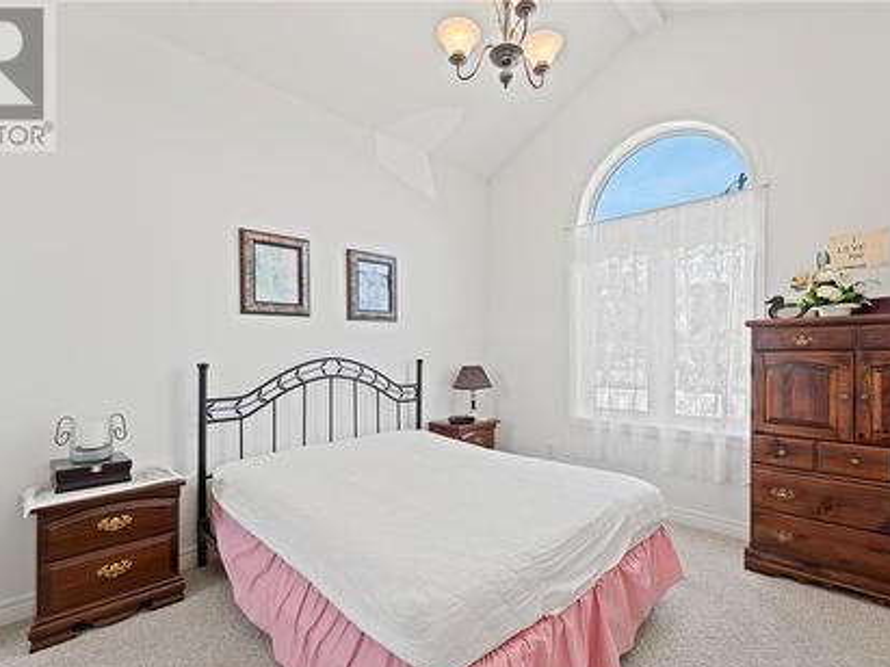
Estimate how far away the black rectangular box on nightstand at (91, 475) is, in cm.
220.4
